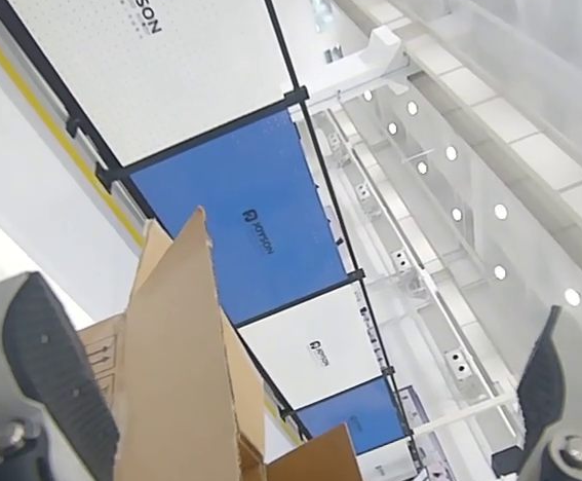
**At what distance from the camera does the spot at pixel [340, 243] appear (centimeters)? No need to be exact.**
334 centimeters, roughly.

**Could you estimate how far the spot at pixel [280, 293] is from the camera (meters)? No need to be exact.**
Its depth is about 3.51 meters.

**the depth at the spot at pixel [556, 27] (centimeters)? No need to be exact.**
About 930 centimeters from the camera.

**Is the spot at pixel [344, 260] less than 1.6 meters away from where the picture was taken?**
no

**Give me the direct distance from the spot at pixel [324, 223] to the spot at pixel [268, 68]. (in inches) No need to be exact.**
About 42 inches.

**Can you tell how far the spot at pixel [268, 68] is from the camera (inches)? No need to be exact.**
Maybe 98 inches.

